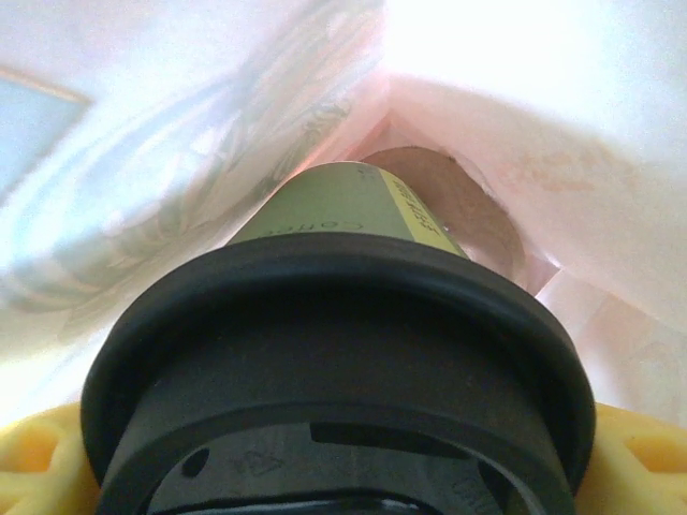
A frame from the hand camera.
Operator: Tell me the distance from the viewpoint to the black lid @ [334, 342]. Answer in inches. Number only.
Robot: 2.1
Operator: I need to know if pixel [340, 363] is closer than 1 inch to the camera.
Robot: no
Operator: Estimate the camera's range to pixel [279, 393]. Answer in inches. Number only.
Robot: 1.9
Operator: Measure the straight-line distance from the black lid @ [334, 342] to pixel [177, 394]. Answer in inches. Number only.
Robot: 0.9
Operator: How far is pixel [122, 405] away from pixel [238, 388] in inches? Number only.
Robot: 1.2
